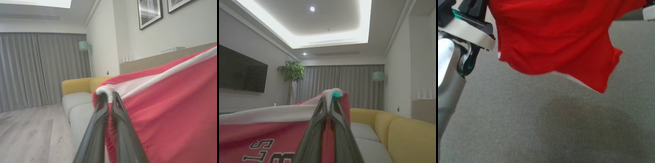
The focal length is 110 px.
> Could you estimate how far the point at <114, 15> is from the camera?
1.94 m
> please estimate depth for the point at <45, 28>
3.22 m
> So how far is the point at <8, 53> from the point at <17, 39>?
0.43 m
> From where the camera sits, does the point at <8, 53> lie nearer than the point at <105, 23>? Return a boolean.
false
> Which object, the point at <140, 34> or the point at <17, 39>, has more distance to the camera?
the point at <17, 39>
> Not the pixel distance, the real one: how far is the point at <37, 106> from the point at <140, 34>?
3.20 m
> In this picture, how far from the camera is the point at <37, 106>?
3.11 m
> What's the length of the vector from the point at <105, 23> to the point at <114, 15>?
0.41 m
